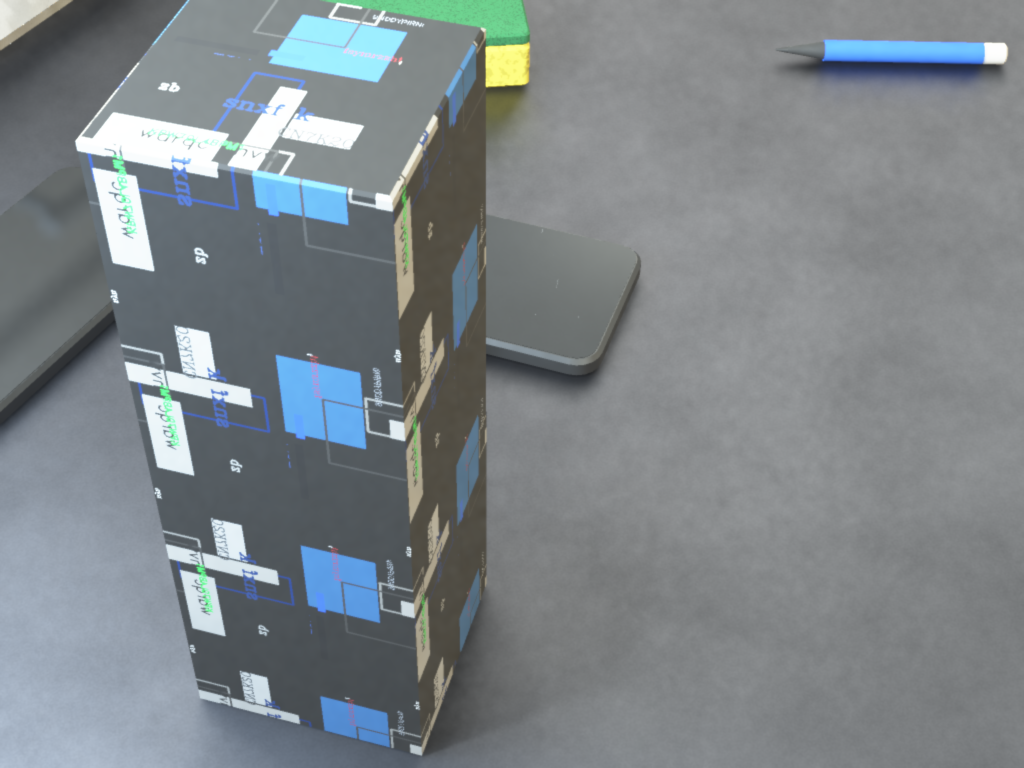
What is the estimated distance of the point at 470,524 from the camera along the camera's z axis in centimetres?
47.0

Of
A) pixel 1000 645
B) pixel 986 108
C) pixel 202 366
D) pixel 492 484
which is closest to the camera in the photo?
pixel 202 366

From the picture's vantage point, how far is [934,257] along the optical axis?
63.1cm

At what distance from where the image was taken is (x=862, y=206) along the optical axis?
2.142 ft

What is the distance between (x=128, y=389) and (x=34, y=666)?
4.69 inches

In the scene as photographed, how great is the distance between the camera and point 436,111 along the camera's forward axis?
34.5cm

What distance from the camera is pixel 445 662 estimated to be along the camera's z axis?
47.6cm

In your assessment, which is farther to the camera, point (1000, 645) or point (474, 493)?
point (1000, 645)

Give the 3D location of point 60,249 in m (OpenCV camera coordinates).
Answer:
(-0.173, -0.051, 0.616)

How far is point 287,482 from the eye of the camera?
15.65 inches

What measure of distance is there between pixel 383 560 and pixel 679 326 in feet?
0.738

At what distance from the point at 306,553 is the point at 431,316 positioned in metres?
0.080

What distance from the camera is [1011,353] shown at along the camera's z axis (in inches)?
23.35

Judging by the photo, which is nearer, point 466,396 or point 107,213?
point 107,213

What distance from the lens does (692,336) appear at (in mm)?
598

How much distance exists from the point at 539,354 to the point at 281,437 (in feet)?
0.675

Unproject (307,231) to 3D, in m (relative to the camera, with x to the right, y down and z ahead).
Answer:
(-0.043, -0.032, 0.336)
